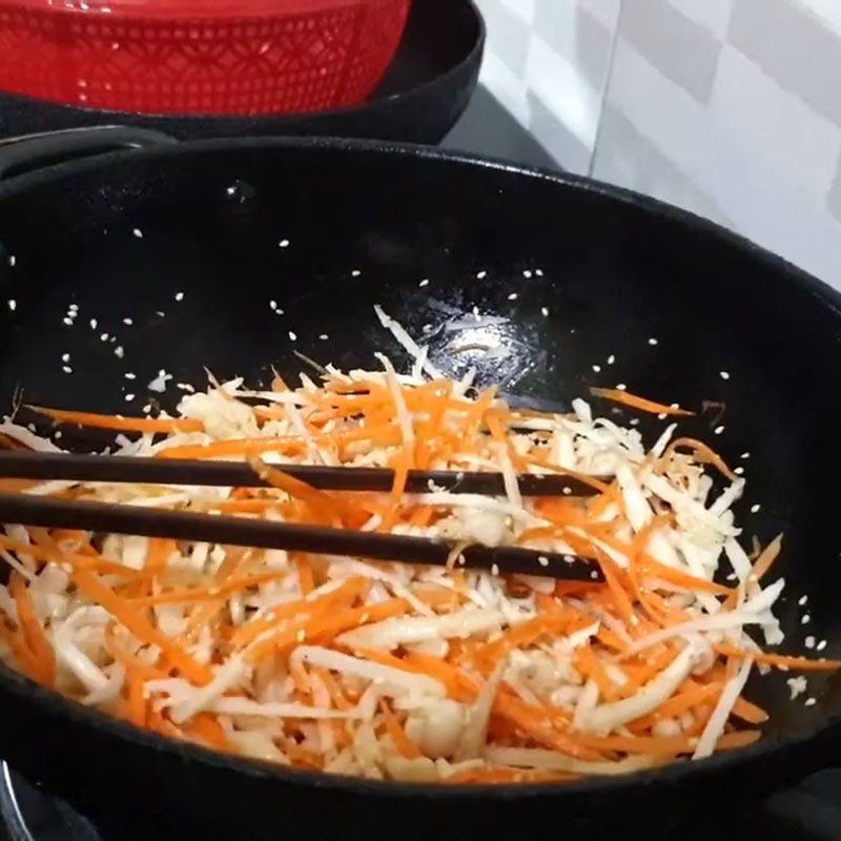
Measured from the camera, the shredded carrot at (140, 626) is 604 mm away.
